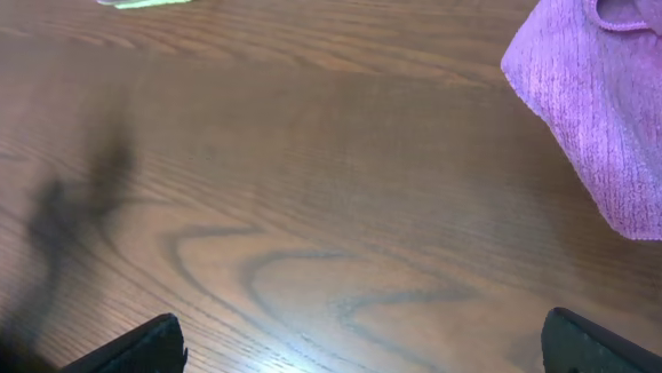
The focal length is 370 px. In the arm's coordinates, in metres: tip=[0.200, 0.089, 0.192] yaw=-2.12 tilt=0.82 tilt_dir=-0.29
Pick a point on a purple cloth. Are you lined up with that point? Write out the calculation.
Purple cloth: pixel (600, 76)
Where the gripper would land if lowered straight down: (426, 342)
Offset right in the picture ≈ 0.131 m
Offset up in the picture ≈ 0.168 m
Picture right, in the arm's axes = (cos(yaw), sin(yaw)) = (cos(-2.12), sin(-2.12)) = (-0.522, -0.853)
Picture up, in the arm's axes = (-sin(yaw), cos(yaw)) = (0.853, -0.522)
Move = offset right × picture right + offset up × picture up = 0.131 × (-0.522, -0.853) + 0.168 × (0.853, -0.522) = (0.075, -0.199) m
Goal = tip + move = (0.200, 0.089) + (0.075, -0.199) = (0.275, -0.110) m
Distance to move = √(0.075² + (-0.199)²) = 0.213 m
Lined up (within 0.02 m)? 0.213 ≥ 0.02, so no
